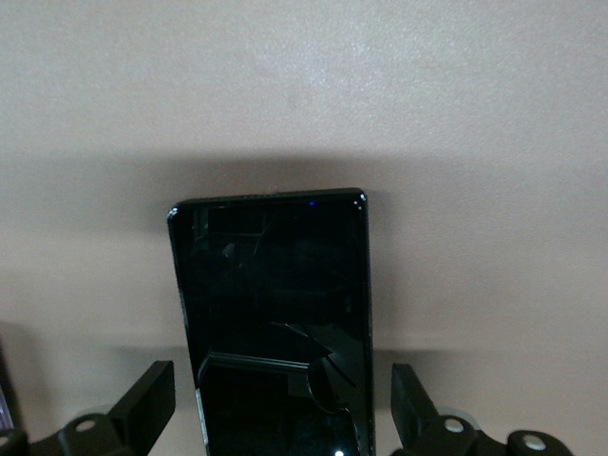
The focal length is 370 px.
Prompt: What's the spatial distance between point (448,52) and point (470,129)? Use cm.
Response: The distance is about 2.6 centimeters.

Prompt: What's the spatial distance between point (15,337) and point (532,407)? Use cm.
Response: The distance is about 21.7 centimeters.

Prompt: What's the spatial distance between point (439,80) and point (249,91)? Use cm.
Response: The distance is about 6.3 centimeters.

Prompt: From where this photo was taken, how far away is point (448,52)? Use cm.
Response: It's 11.8 centimeters away.

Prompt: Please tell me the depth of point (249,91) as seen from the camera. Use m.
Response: The depth is 0.123 meters.

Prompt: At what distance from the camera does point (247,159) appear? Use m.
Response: Roughly 0.129 meters from the viewpoint.

